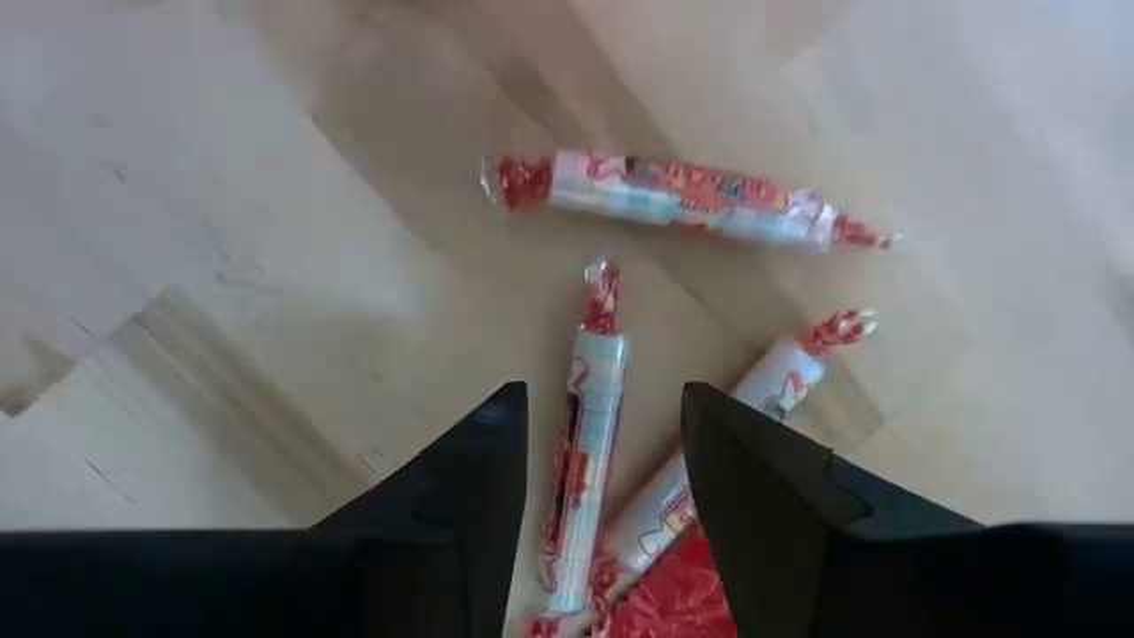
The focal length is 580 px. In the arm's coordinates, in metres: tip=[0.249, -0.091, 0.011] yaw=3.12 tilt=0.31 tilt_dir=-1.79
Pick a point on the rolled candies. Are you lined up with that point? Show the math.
Rolled candies: pixel (585, 456)
Where the gripper would land: (606, 395)
Offset right in the image ~ -0.005 m
Offset up in the image ~ -0.013 m
Image right, in the arm's axes = (cos(yaw), sin(yaw)) = (cos(3.12), sin(3.12)) = (-1.000, 0.022)
Image up, in the arm's axes = (-sin(yaw), cos(yaw)) = (-0.022, -1.000)
Move = offset right * image right + offset up * image up = -0.005 * (-1.000, 0.022) + (-0.013) * (-0.022, -1.000) = (0.005, 0.013) m
Goal = tip + move = (0.249, -0.091) + (0.005, 0.013) = (0.254, -0.078) m
Length of the move = sqrt(0.005**2 + 0.013**2) = 0.014 m
Lined up (within 0.02 m)? 0.014 < 0.02, so yes
